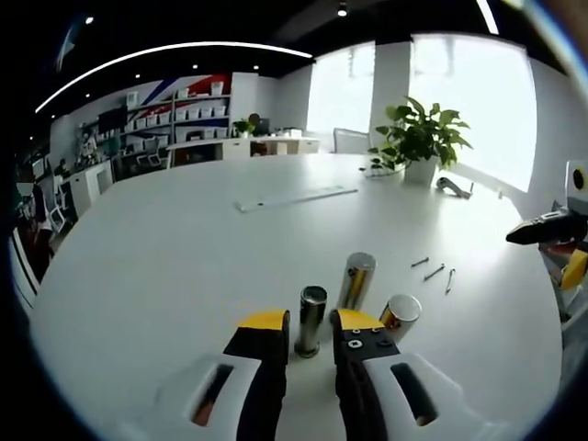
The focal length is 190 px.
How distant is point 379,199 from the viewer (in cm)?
44.1

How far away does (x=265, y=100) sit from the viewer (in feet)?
15.226

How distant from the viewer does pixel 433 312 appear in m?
0.151

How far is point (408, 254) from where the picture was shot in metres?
0.241

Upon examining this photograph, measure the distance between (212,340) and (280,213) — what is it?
23.6 centimetres

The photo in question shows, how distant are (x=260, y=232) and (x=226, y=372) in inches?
8.73

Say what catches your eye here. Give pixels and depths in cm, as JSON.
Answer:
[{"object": "white power strip", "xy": [294, 198], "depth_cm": 39.4}, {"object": "potted plant", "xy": [418, 141], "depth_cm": 60.2}]

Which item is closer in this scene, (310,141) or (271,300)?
(271,300)

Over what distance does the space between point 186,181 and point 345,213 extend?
46.3 centimetres

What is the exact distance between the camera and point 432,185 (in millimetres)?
717

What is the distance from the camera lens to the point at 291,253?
9.09 inches

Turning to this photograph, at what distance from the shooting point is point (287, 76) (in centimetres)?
428.0

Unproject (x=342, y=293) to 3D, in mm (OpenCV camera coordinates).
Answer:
(25, 48, 129)

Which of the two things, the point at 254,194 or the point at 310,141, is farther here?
the point at 310,141

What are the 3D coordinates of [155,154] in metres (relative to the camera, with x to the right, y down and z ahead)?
(-3.387, -1.579, 3.197)

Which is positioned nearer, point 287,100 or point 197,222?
point 197,222

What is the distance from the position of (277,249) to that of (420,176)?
0.707 m

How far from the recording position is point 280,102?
4.750 metres
